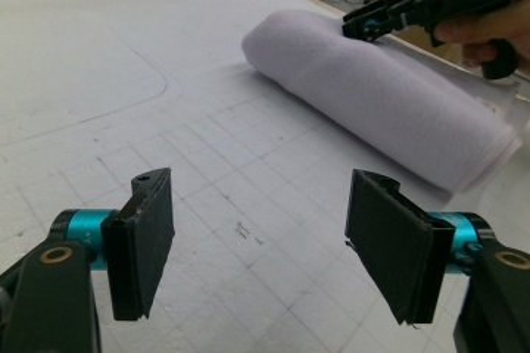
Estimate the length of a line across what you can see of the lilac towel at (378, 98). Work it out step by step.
Actual size ~ 18.5 cm
Edges: (244, 47), (515, 150)
Apparent size = sqrt((515 - 244)**2 + (150 - 47)**2) = 290 px
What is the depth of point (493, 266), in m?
0.061
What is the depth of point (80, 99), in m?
0.202
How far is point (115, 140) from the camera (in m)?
0.182
